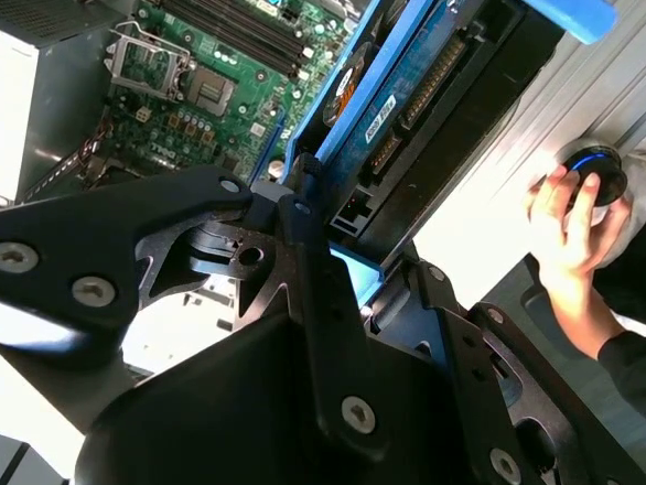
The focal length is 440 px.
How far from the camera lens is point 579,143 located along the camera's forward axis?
46.6 cm

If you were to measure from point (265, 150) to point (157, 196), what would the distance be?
14.86 inches

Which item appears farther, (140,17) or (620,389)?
(620,389)

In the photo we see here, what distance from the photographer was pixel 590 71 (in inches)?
16.97

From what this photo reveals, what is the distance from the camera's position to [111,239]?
3.00 inches

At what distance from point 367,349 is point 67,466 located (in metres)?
0.050

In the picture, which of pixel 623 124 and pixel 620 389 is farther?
pixel 620 389

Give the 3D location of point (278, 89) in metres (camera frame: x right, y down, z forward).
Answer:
(-0.044, -0.151, 0.428)

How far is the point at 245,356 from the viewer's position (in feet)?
0.239

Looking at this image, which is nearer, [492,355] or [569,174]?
[492,355]

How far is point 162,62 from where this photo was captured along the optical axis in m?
0.409

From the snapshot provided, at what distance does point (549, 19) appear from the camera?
0.099 metres

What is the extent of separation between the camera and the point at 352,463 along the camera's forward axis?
6.2 cm

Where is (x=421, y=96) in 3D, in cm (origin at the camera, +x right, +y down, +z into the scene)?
(2.6, -3.9, 11.5)

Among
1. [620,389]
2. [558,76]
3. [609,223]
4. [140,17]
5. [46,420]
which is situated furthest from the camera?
[620,389]

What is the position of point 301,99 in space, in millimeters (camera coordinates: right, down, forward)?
(-21, -143, 433)

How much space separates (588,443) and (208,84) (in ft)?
1.380

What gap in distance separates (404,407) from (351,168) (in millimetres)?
75

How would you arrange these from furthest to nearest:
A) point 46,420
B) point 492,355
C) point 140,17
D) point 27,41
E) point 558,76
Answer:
point 558,76 > point 140,17 > point 27,41 > point 492,355 > point 46,420

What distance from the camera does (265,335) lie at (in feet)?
0.259

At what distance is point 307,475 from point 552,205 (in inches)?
18.62

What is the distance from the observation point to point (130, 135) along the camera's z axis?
0.453m

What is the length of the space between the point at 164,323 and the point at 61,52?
0.418 metres
